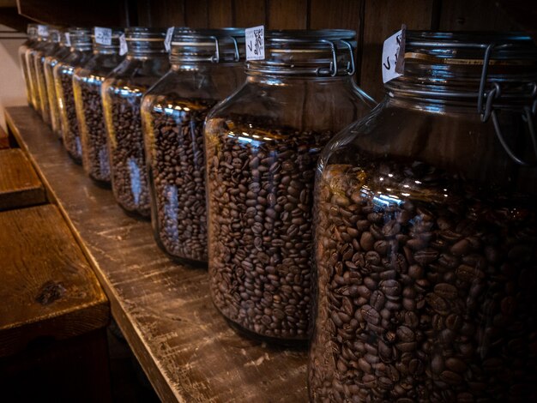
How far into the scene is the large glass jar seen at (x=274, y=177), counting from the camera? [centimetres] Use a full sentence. Relative to the camera, the large glass jar seen at (x=274, y=177) sits at a depth of 65.6 cm.
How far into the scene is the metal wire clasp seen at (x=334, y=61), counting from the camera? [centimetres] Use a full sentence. Relative to the camera, the metal wire clasp seen at (x=334, y=61) sits at a depth of 64.6 cm.
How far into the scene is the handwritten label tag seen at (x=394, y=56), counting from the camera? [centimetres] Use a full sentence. Relative to the camera, the handwritten label tag seen at (x=394, y=56) sits at a depth of 55.5 cm.
